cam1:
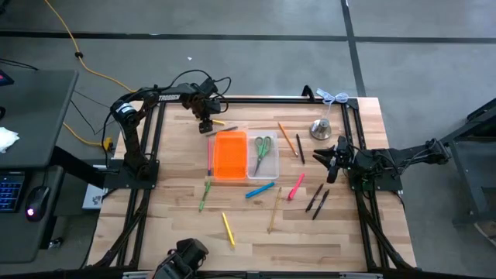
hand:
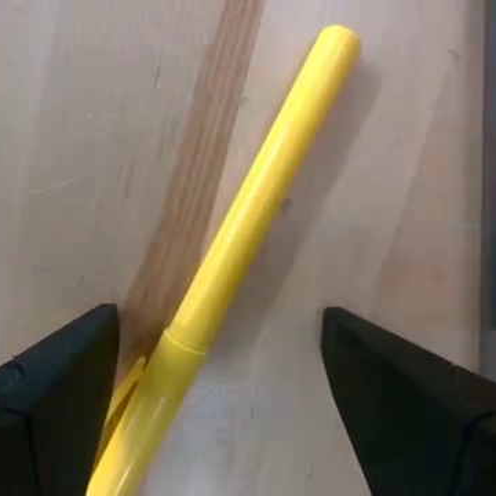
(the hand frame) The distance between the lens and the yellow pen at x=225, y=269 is 4in.
